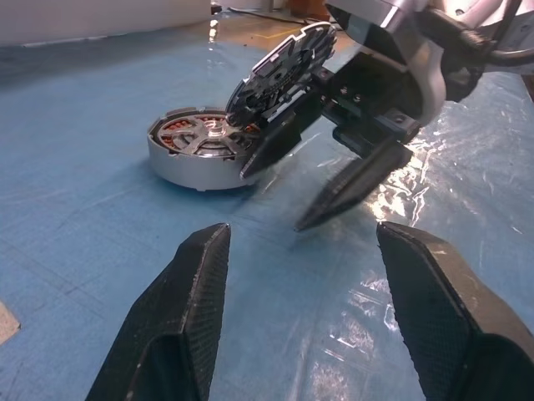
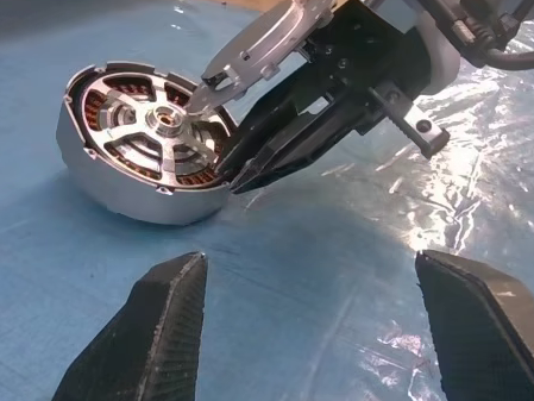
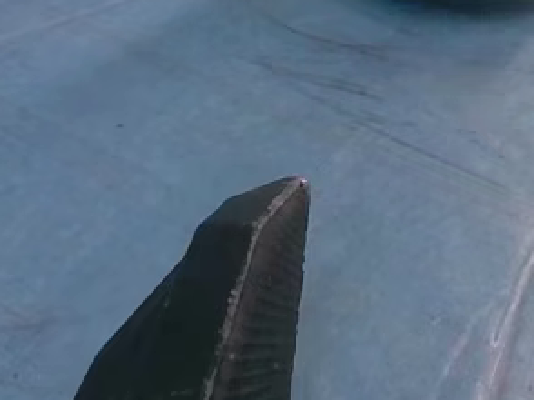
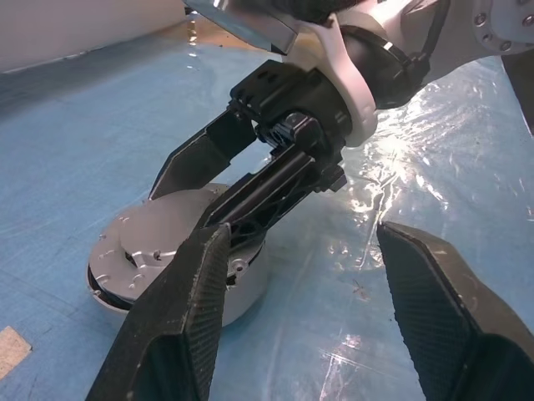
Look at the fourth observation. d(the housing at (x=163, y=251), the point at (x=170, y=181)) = 0.048 m.
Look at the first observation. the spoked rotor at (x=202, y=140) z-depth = 0.224 m.
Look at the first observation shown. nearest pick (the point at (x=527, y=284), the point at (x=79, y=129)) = The point at (x=527, y=284).
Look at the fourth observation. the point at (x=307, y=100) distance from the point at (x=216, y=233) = 0.083 m.
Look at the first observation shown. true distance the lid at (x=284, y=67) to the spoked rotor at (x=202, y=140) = 0.075 m.
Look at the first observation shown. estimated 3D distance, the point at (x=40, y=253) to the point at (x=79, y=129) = 0.160 m.
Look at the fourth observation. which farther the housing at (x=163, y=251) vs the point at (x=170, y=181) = The point at (x=170, y=181).
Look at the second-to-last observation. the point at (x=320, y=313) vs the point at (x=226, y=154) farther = The point at (x=226, y=154).
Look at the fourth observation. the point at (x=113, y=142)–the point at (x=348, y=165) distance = 0.237 m.
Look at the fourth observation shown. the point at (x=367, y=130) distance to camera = 0.152 m.
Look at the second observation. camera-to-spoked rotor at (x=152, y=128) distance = 0.226 m.
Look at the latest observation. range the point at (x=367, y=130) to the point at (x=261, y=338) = 0.115 m.
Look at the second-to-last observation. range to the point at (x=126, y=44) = 0.201 m.
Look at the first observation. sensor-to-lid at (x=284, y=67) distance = 0.185 m.
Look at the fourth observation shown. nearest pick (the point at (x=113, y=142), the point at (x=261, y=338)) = The point at (x=261, y=338).
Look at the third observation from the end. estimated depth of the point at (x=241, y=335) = 0.173 m.
